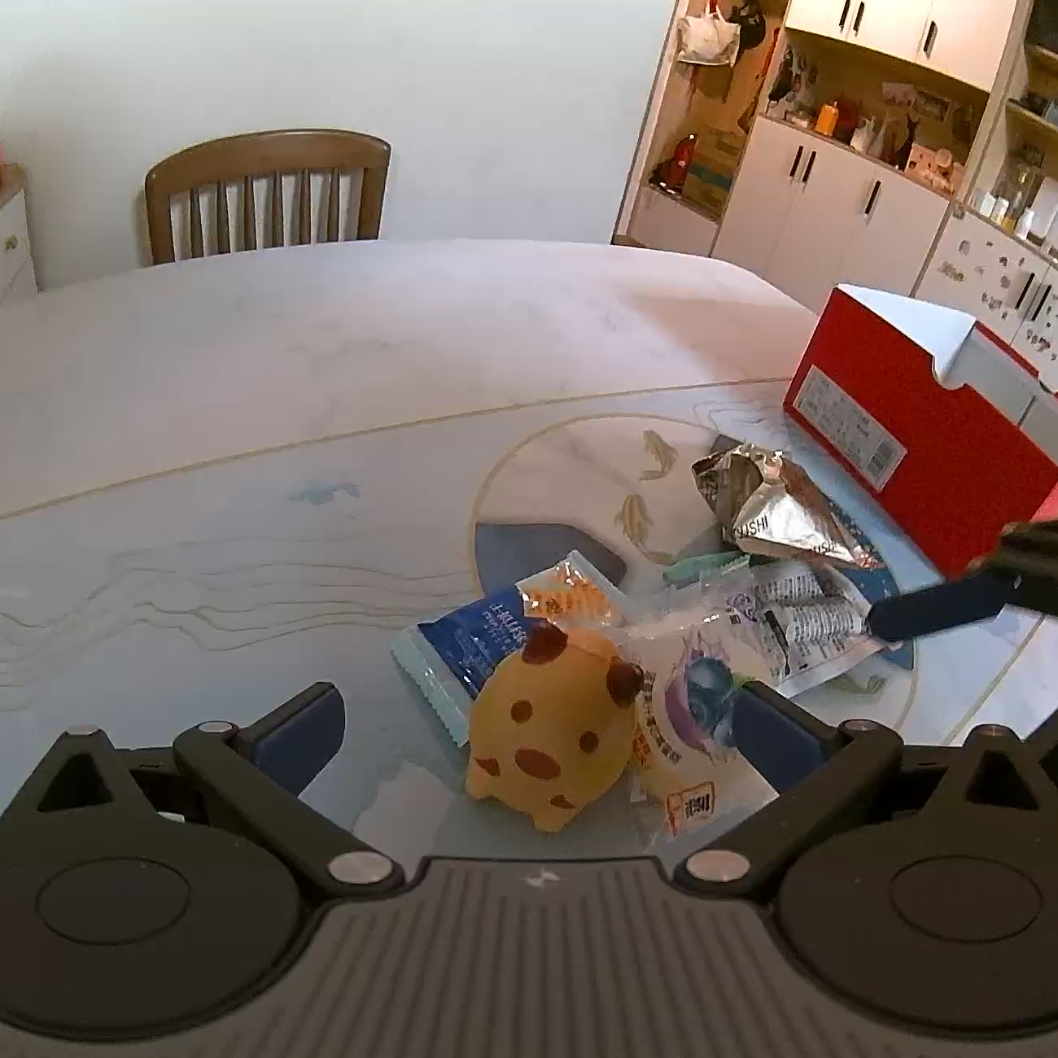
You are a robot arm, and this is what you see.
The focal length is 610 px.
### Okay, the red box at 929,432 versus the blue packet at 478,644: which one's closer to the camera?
It's the blue packet.

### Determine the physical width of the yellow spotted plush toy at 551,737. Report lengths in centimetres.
My estimate is 5.0 cm.

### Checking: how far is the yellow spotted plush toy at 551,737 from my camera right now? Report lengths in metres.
Around 0.161 m.

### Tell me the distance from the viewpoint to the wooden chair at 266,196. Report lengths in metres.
The depth is 0.945 m.

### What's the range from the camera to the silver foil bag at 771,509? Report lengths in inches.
About 10.7 in from the camera.

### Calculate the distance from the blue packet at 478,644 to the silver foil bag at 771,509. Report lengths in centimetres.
I get 14.9 cm.

